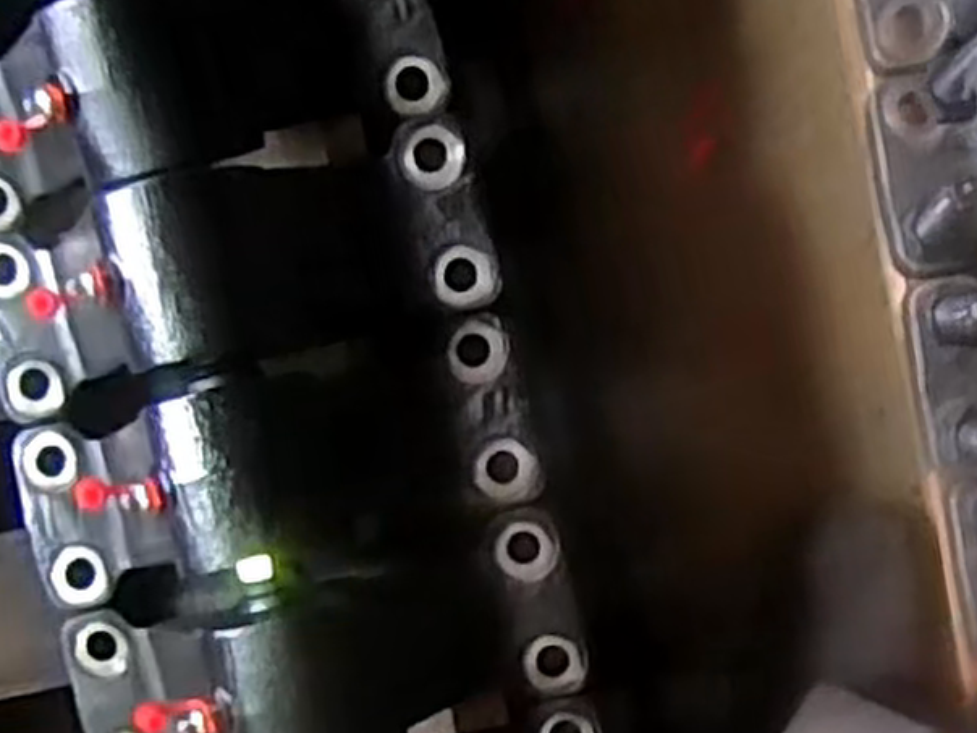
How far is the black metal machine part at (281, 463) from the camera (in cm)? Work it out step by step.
Edges: (24, 517), (528, 456)
Physical size ≈ 21.1 cm
Size in pixels = sqrt((528 - 24)^2 + (517 - 456)^2) = 508 px
Focal length ≈ 1230 px
Depth = focal length * physical size / size in pixels = 1230 * 21.1 / 508 = 51.1 cm
